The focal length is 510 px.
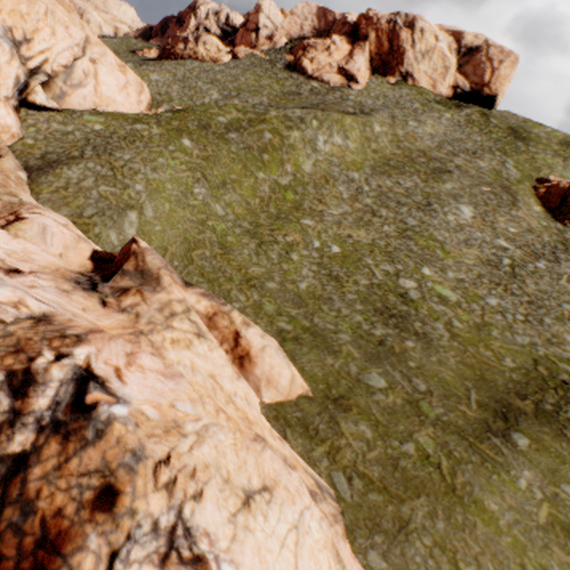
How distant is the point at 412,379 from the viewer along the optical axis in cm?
2839

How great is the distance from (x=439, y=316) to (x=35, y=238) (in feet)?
83.9

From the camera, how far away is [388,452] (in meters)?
22.5

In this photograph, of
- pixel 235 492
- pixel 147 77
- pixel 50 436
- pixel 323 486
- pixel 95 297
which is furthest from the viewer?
pixel 147 77

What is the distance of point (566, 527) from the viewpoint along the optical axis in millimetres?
22529

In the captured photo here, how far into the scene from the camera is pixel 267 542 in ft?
37.9

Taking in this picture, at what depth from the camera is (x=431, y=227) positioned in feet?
156

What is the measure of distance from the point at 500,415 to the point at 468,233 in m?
25.6

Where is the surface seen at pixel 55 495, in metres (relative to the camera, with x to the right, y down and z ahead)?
(-4.67, 4.22, 10.09)

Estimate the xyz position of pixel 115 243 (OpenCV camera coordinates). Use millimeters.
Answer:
(-9807, -2444, 28119)

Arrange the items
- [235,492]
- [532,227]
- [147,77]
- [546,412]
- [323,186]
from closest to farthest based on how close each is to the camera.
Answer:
[235,492] < [546,412] < [323,186] < [532,227] < [147,77]

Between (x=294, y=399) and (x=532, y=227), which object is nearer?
(x=294, y=399)

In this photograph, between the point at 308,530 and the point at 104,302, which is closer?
the point at 308,530

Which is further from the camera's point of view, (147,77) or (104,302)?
(147,77)

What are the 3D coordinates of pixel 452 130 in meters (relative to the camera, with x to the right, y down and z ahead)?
(22.34, -21.66, 73.23)

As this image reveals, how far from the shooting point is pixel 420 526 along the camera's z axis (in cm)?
1967

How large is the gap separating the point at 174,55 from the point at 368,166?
39.4 m

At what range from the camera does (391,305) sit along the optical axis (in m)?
35.4

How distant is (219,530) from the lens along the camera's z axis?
10663mm

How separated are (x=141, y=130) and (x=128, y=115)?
4.30 metres

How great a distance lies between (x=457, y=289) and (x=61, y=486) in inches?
1353

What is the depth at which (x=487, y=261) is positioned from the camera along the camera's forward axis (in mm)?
46162

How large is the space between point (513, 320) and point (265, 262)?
17.3 meters
